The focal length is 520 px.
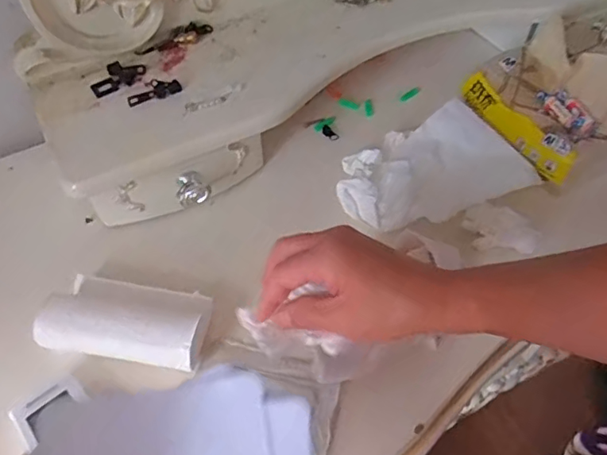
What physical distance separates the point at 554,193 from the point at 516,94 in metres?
0.112

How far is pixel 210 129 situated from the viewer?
0.478 meters

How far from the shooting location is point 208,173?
0.506 m

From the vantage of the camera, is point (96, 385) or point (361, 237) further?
point (96, 385)

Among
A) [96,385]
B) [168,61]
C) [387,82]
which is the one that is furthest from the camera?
[387,82]

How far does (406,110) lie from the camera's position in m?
0.636

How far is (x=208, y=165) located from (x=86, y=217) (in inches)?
5.39

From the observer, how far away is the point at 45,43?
48.3cm

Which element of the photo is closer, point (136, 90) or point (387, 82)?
point (136, 90)

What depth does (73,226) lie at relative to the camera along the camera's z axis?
519mm

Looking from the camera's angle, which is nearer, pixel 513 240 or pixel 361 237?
pixel 361 237

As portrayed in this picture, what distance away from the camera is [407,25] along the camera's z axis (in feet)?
1.900

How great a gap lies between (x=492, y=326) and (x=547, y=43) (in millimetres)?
370

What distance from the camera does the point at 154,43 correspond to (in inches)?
20.99

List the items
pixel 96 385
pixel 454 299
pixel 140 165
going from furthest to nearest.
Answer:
pixel 140 165
pixel 96 385
pixel 454 299

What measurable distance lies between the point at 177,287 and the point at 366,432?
0.672ft

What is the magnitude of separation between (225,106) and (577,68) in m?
0.357

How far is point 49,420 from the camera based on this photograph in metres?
0.392

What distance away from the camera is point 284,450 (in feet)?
0.937

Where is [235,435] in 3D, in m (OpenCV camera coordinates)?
(-0.038, 0.115, 0.290)

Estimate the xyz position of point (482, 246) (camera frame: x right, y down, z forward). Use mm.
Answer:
(168, 18, 491)

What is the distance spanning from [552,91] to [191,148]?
1.230 ft

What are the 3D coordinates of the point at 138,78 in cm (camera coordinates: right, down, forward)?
(-15.8, -14.3, 50.1)
